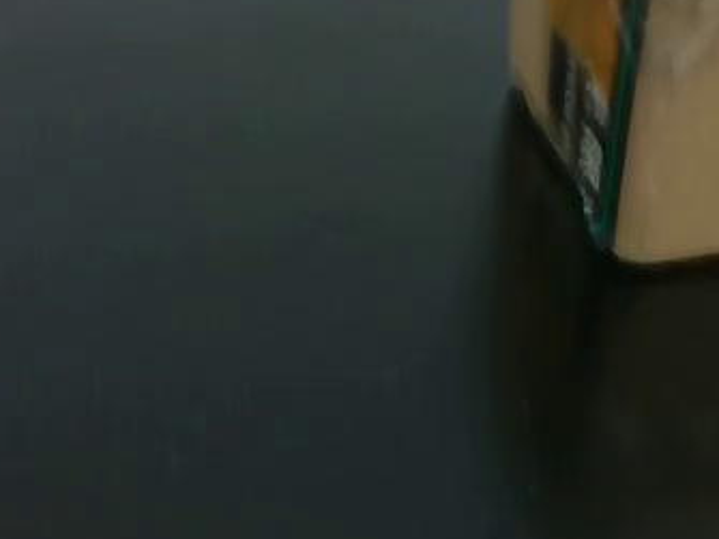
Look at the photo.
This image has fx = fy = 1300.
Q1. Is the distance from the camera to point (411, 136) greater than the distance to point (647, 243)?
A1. yes

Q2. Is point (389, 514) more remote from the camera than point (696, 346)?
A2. no

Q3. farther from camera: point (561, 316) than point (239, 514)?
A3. yes

